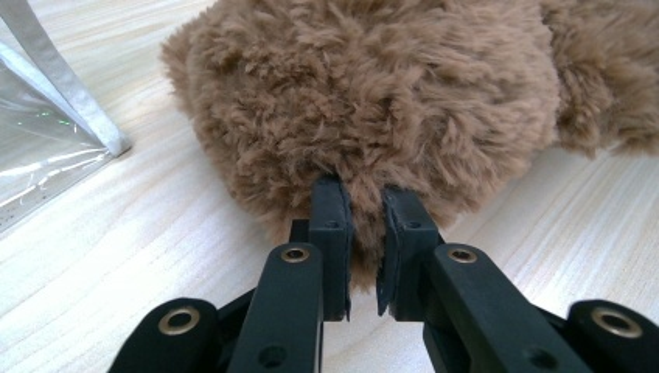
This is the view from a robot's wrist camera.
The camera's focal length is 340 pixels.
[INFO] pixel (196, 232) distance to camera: 16 centimetres
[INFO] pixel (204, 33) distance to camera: 10 centimetres
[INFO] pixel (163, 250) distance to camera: 15 centimetres
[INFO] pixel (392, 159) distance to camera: 9 centimetres
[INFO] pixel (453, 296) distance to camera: 6 centimetres
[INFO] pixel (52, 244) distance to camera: 15 centimetres
